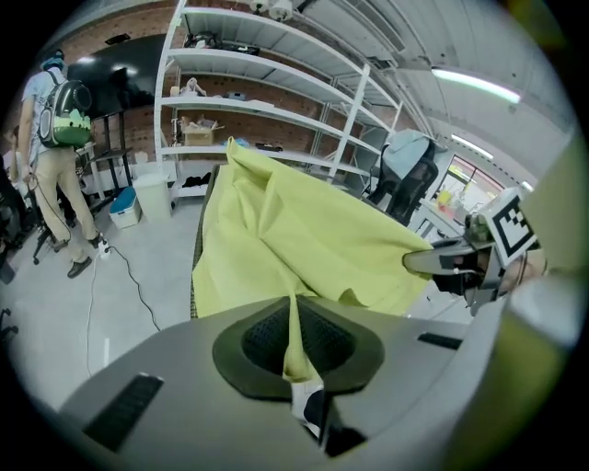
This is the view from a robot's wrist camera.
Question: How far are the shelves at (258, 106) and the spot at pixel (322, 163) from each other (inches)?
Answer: About 39.6 in.

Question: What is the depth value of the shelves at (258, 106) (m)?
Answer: 0.938 m.

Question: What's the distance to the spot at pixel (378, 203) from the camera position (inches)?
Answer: It's roughly 42.1 in from the lens.

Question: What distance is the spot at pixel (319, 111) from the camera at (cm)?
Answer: It's roughly 170.6 cm from the lens.

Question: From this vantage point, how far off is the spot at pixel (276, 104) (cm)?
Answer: Somewhere near 144.8 cm.

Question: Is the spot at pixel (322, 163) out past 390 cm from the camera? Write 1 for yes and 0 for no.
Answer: 0

